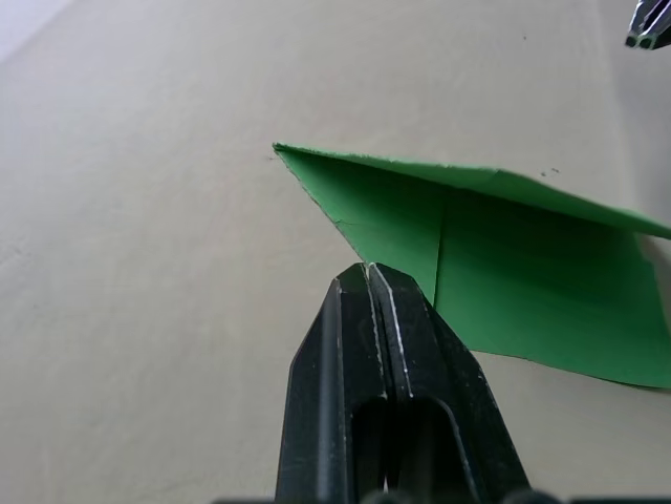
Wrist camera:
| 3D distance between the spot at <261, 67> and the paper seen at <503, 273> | 15.0 cm |
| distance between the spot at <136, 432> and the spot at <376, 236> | 9.6 cm |
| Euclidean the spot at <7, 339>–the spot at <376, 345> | 12.5 cm |
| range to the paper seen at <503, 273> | 13.2 cm |
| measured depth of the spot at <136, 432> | 11.4 cm |
